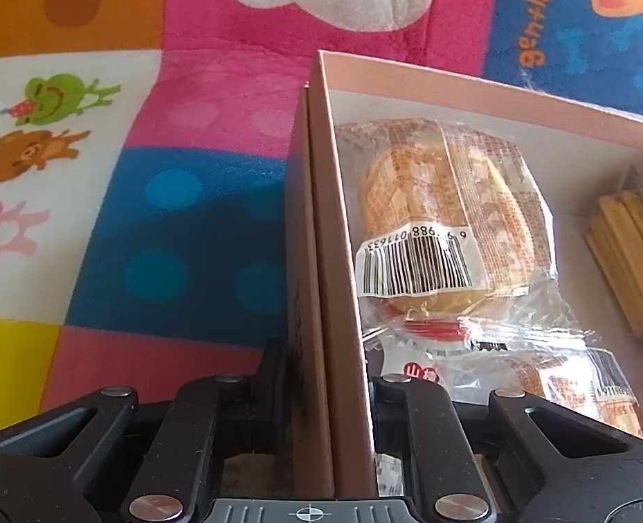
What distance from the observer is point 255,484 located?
13.2 centimetres

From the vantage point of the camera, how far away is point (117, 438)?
7.8 cm

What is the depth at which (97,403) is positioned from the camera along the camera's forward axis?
0.085 m

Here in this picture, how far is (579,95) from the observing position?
0.309 metres

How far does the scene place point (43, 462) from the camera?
65mm

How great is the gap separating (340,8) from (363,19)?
0.59 inches

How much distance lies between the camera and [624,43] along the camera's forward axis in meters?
0.290

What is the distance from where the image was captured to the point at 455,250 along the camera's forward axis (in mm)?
147

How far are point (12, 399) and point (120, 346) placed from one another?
0.137 feet

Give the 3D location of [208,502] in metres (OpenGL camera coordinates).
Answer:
(-0.015, -0.034, -0.065)

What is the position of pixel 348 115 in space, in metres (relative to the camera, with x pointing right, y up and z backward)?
(0.011, 0.056, -0.192)

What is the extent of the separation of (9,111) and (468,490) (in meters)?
0.311

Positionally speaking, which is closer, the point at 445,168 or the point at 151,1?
the point at 445,168

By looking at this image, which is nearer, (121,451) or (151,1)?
(121,451)

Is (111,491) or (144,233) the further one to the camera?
(144,233)

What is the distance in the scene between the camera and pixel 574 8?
27.8cm

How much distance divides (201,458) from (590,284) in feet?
0.669

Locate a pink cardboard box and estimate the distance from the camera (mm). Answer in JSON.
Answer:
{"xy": [513, 101], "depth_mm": 194}
